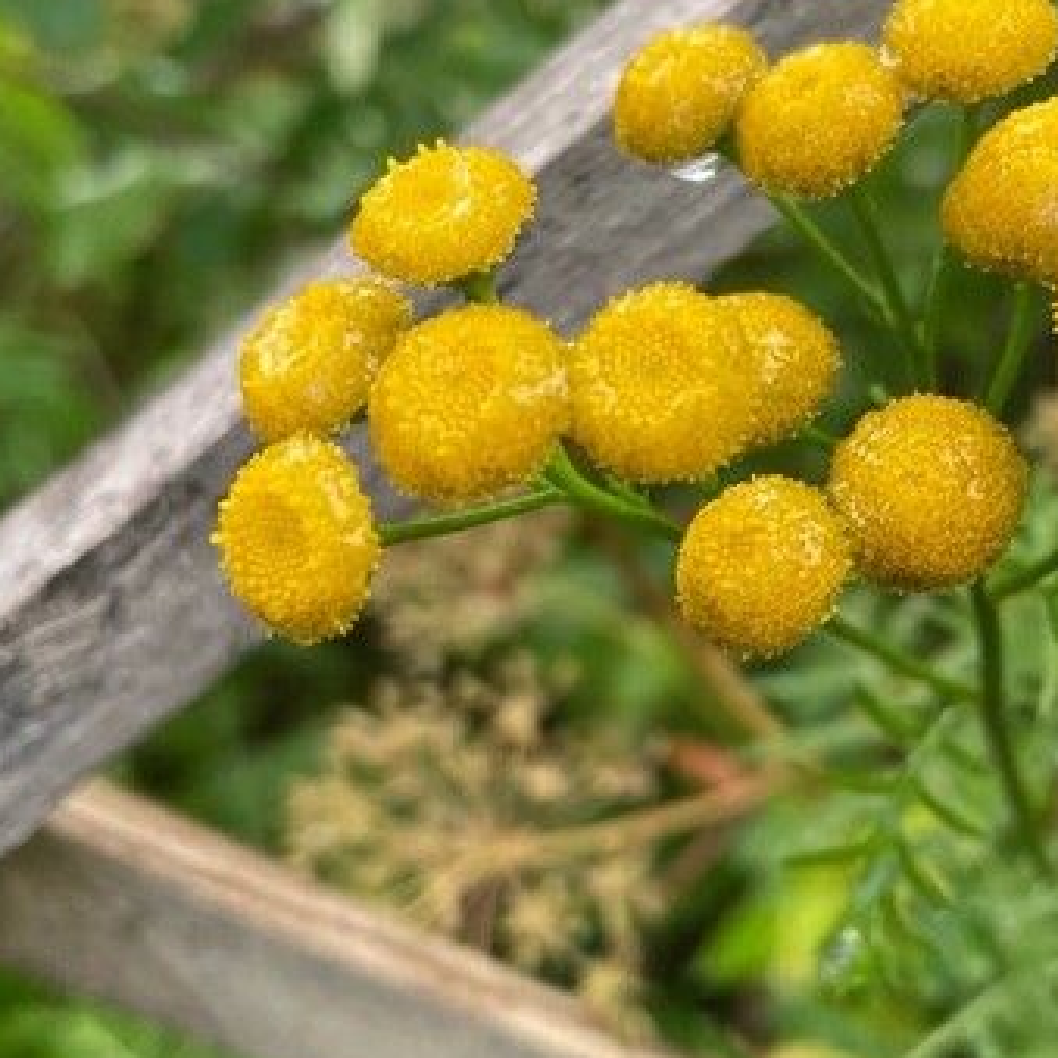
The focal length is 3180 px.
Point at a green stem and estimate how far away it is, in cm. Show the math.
Pixel: (1003, 722)
Opposite edges: (975, 582), (1040, 869)
Span in the image = sqrt((1040 - 975)**2 + (869 - 582)**2) = 294 px
Physical span ~ 1.6 cm
Depth = focal length * physical span / span in the image = 3180 * 1.6 / 294 = 17.3 cm
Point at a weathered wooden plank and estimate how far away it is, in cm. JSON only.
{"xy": [347, 1003], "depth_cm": 20.6}
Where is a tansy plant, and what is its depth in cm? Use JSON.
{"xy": [778, 366], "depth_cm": 14.7}
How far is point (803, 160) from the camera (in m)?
0.15
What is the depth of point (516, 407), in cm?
14.2
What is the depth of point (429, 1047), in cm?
21.1
